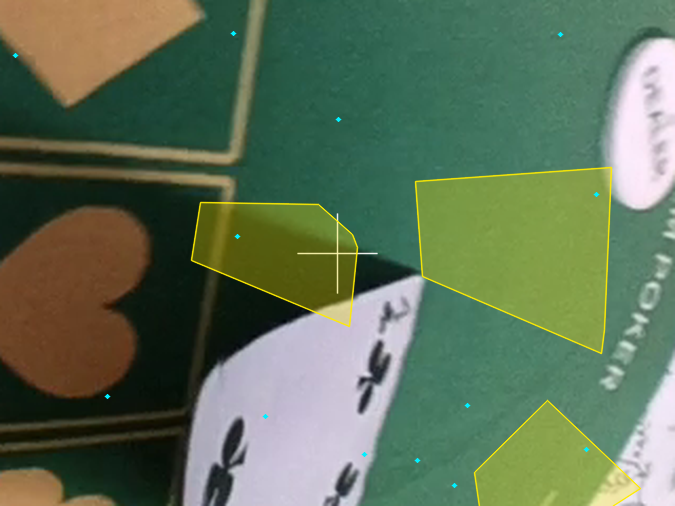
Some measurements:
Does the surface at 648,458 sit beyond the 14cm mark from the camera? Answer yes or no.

Yes

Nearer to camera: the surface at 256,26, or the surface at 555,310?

The surface at 256,26

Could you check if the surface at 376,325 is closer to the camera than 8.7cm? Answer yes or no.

No

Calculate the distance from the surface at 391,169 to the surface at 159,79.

5.0cm

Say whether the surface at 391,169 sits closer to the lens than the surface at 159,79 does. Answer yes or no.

No

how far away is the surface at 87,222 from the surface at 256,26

3.9cm

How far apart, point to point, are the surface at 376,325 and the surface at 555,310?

7.1cm

